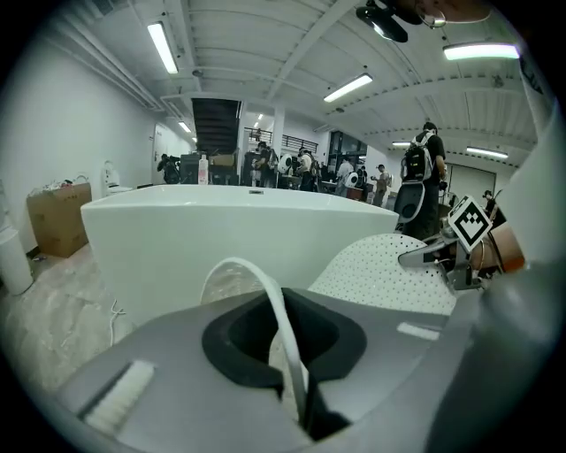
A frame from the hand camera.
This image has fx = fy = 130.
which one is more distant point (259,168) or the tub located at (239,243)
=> Point (259,168)
